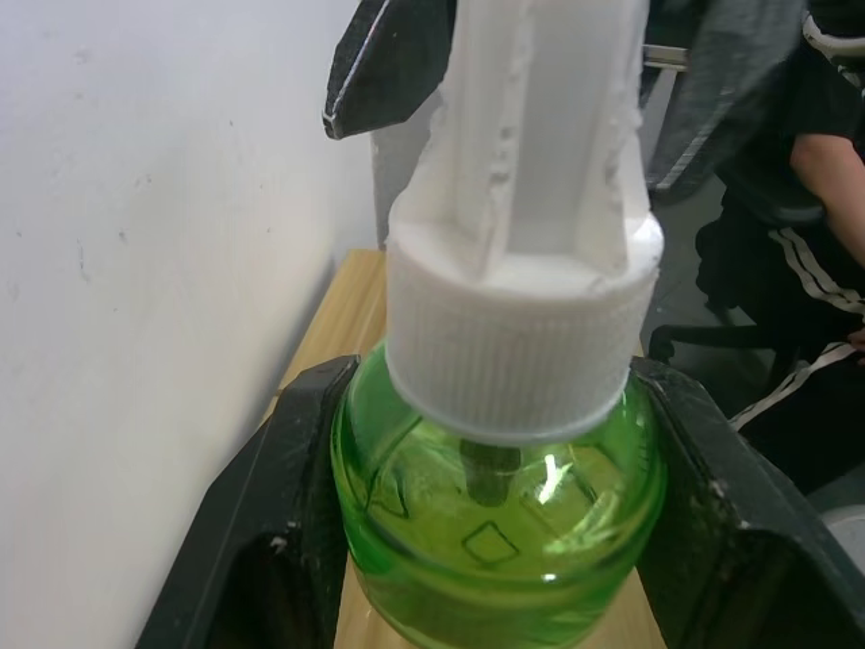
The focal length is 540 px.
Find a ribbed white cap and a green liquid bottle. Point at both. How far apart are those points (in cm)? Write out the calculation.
Ribbed white cap: at (527, 242), depth: about 5.6 cm
Green liquid bottle: at (493, 568), depth: about 6.2 cm
Difference in the image plane: about 3.7 cm
Depth difference = 6.2 - 5.6 = 0.6 cm
Total distance = sqrt(difference in the image plane^2 + depth difference^2) = sqrt(3.7^2 + 0.6^2) = 3.7 cm
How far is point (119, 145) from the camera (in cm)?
28.7
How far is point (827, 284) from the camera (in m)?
0.931
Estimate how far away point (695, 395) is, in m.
0.073
